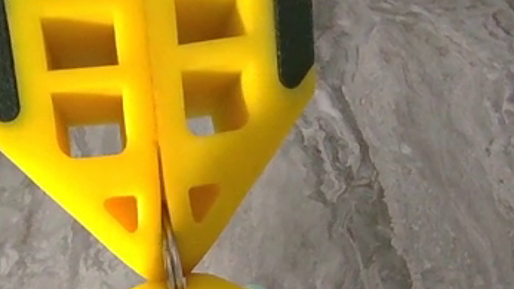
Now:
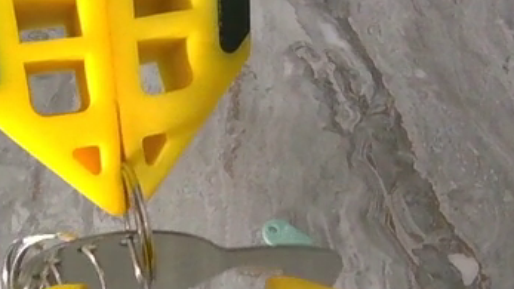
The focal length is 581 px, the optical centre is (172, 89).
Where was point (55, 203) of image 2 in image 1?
[44, 248]
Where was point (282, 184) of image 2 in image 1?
[263, 249]
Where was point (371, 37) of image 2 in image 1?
[362, 108]
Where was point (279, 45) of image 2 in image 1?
hidden
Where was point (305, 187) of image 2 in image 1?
[285, 254]
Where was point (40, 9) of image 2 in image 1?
moved
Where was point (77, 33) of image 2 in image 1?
moved
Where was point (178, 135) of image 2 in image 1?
moved
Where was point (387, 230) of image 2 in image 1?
out of view
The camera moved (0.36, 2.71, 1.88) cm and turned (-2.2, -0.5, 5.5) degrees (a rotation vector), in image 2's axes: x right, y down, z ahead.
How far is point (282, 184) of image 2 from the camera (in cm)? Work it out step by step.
Same point in image 1: (263, 249)
Lens distortion: small
With the camera's turn undone = (263, 249) rotated by (2.2, 0.5, -5.5) degrees = (281, 216)
Parallax in y = 216 - 184 = 32 px
Pixels from centre = 216 - 89 = 127 px
Depth = (focal length * move down - pixels from centre * move ahead) / parallax = (581 * 2.71 - 127 * 1.88) / 32 = (1574.51 - 238.76) / 32 = 1335.75 / 32 = 41.7 cm
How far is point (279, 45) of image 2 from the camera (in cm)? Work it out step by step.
Same point in image 1: hidden, so can't triangulate
Depth by eye: about 51.1 cm
